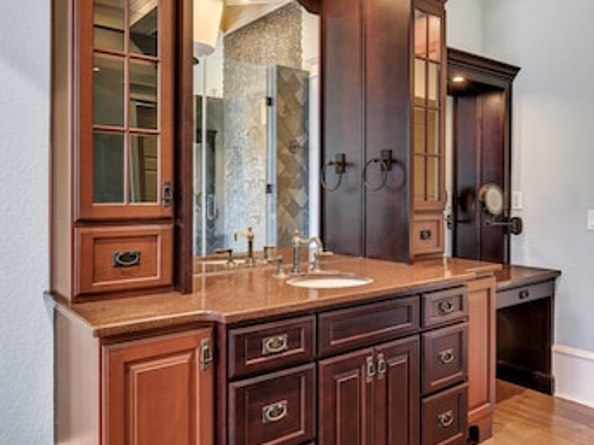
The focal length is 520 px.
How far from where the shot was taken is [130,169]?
1733 mm

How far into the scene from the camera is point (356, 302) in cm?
189

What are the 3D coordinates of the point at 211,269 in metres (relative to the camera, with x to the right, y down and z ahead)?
(-0.39, 0.21, 2.37)

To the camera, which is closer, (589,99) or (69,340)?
(69,340)

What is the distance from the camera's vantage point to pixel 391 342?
2029mm

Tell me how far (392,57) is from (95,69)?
4.85ft

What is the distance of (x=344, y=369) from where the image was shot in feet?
6.14

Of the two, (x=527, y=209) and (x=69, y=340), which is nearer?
(x=69, y=340)

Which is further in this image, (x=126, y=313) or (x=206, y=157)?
(x=206, y=157)

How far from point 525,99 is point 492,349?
68.2 inches

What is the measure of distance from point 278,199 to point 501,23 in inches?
84.7

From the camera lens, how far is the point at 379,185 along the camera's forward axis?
2651 millimetres

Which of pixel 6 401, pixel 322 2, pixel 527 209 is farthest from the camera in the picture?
pixel 527 209

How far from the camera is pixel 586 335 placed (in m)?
3.15

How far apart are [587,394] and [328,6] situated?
8.92ft

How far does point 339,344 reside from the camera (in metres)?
1.85

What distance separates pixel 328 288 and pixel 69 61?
120 centimetres

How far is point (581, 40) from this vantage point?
10.2 feet

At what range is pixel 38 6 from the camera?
1830 millimetres

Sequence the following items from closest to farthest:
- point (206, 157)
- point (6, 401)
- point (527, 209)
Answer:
point (6, 401) → point (206, 157) → point (527, 209)

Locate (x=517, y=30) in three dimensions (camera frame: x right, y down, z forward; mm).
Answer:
(1487, -1304, 3439)

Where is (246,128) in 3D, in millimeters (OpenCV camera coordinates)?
(-247, -463, 2502)

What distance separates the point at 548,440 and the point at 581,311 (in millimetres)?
889
